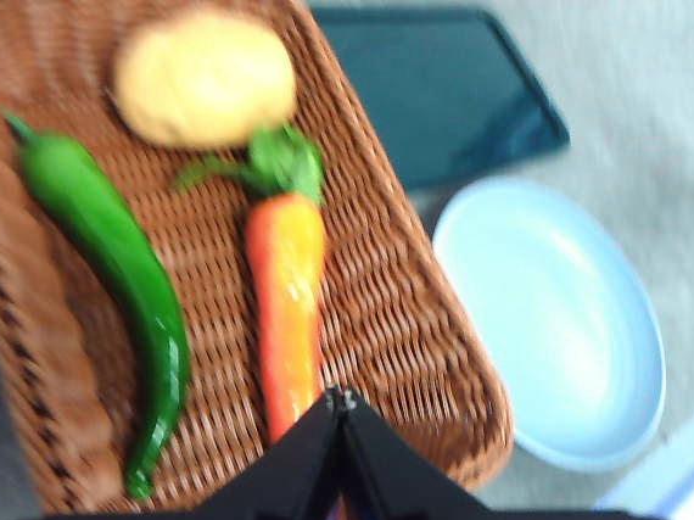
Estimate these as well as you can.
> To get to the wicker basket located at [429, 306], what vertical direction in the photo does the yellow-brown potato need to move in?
Down.
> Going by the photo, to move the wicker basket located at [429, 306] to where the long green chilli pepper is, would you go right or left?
Left.
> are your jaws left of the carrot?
No.
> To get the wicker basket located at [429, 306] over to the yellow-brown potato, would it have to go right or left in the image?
Left.
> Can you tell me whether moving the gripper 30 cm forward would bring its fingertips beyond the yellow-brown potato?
Yes.
